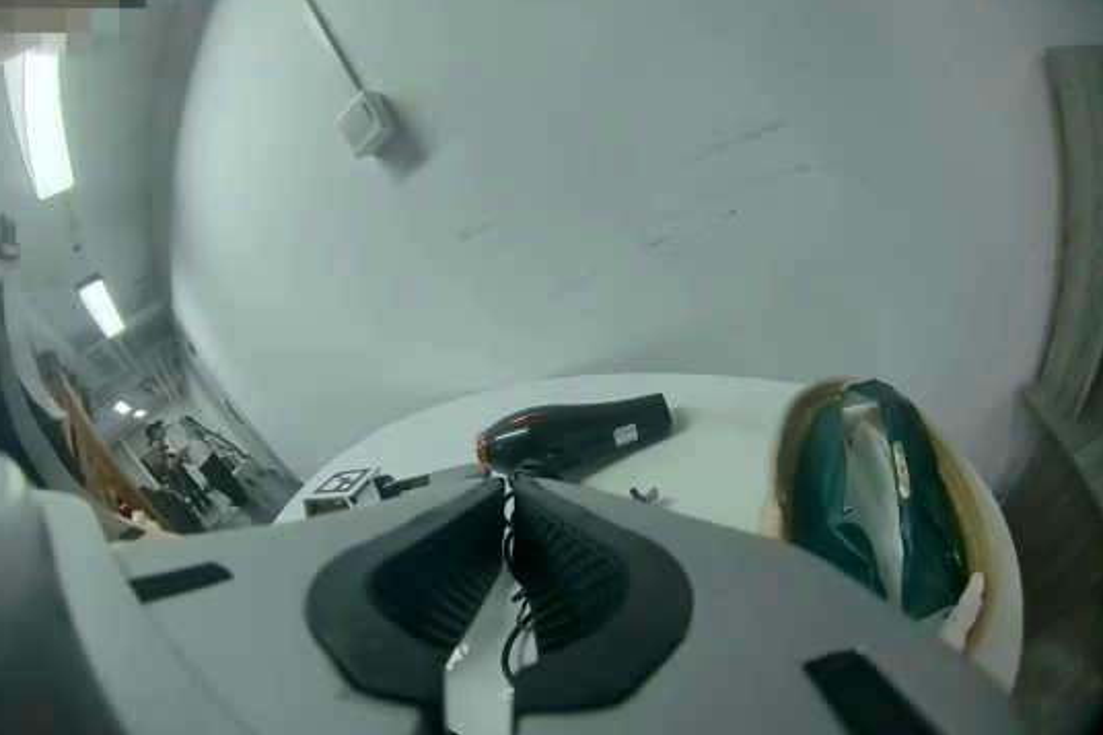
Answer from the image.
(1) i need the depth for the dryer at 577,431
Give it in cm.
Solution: 35.1 centimeters.
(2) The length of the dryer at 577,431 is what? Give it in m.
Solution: 0.238 meters.
